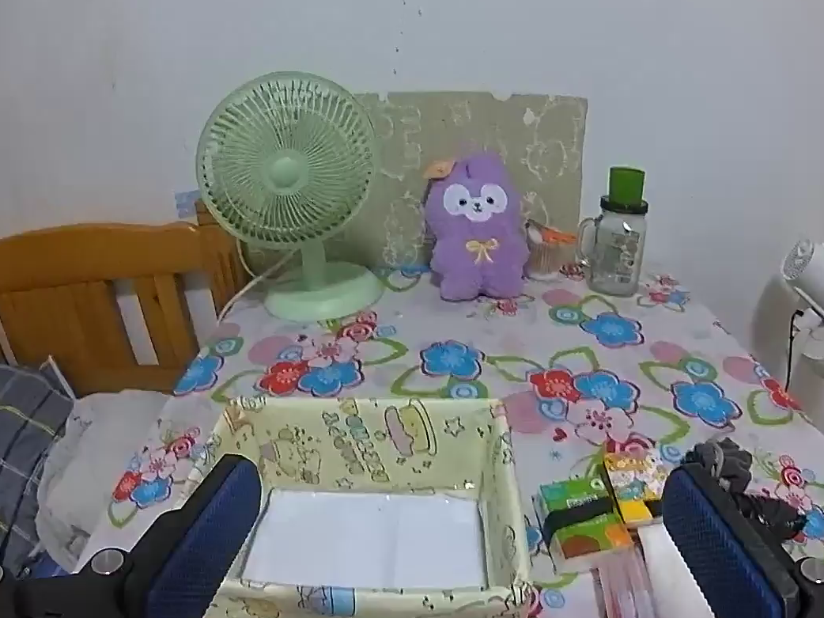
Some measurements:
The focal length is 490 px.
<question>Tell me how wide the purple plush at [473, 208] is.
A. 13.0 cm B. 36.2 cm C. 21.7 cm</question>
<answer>A</answer>
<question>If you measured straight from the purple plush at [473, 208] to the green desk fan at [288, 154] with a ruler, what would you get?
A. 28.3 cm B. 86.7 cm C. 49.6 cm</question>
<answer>A</answer>
